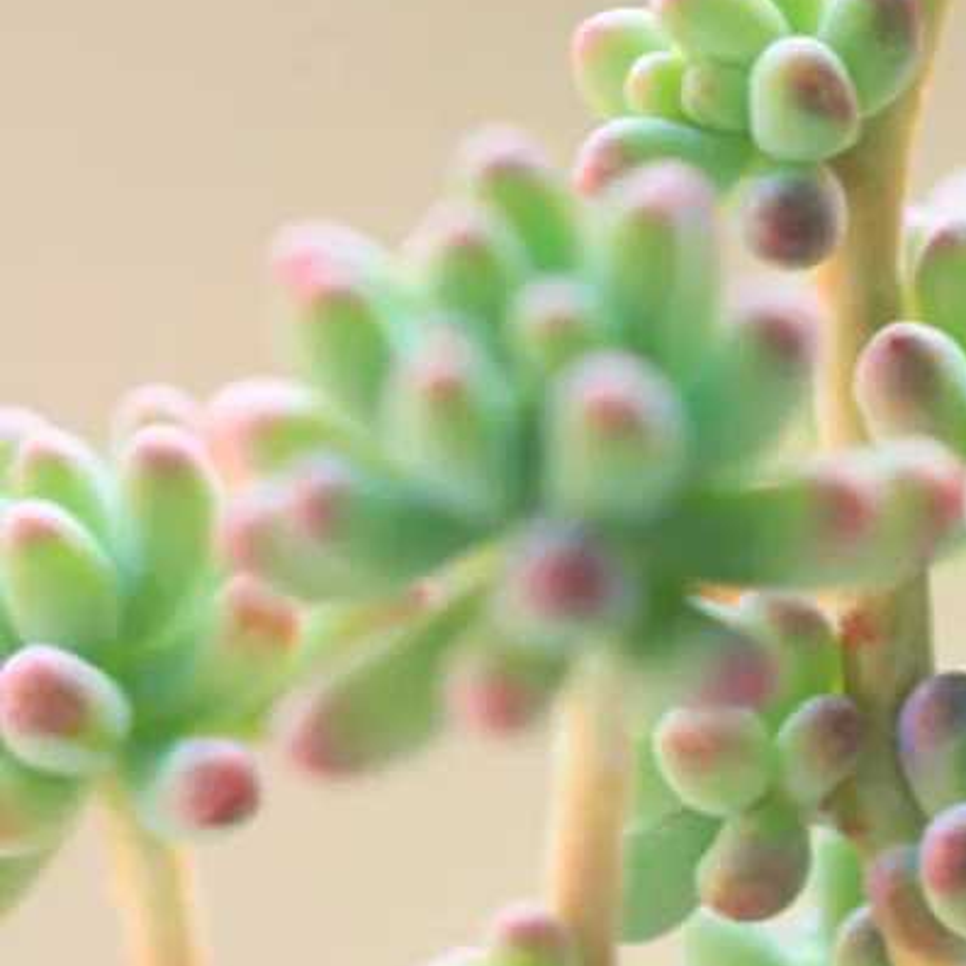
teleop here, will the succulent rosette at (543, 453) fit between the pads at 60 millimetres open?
Yes

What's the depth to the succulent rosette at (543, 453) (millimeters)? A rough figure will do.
196 millimetres

